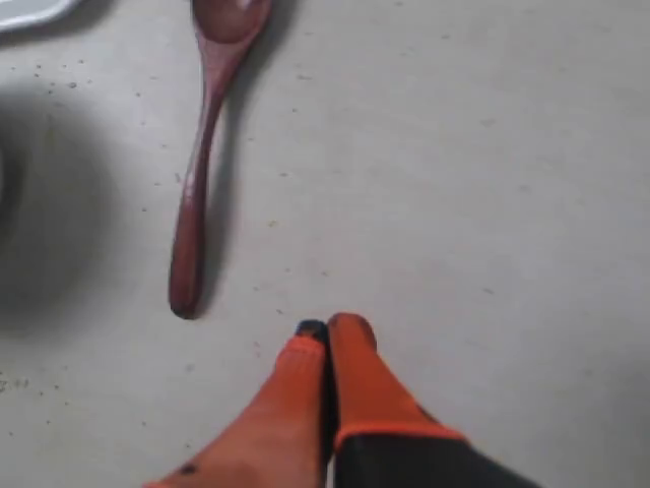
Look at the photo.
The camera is 23 cm above the table.
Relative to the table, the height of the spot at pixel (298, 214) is 0 cm.
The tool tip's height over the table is 11 cm.
